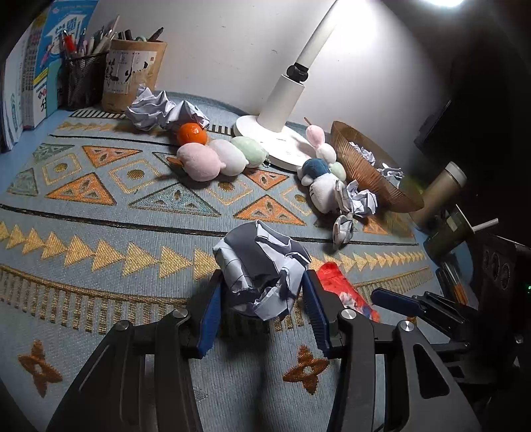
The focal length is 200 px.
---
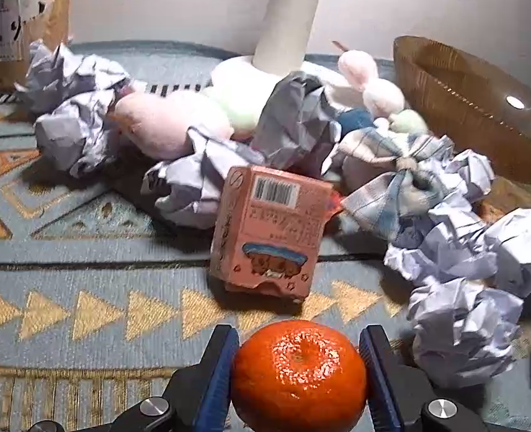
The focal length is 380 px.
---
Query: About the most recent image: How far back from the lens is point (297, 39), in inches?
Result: Depth: 13.2 inches.
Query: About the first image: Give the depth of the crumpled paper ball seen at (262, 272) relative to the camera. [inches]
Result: Approximately 3.9 inches.
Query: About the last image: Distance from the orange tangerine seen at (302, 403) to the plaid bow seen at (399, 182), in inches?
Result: Looks like 6.2 inches.
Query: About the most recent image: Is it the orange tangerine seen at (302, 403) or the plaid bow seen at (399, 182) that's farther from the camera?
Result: the plaid bow
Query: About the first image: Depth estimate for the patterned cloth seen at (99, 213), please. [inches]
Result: Approximately 5.2 inches.
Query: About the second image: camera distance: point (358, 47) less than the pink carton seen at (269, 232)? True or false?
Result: False
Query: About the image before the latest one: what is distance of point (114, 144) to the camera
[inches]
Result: It's about 7.3 inches away.
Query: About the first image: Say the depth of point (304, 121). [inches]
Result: Point (304, 121) sits about 16.4 inches away.
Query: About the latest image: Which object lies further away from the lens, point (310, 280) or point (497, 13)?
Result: Point (497, 13) is deeper.
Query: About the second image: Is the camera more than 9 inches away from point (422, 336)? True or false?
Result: False
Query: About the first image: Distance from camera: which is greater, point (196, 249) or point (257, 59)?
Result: The more distant is point (257, 59).
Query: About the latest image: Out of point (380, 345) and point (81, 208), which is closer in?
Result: Point (380, 345) is closer.
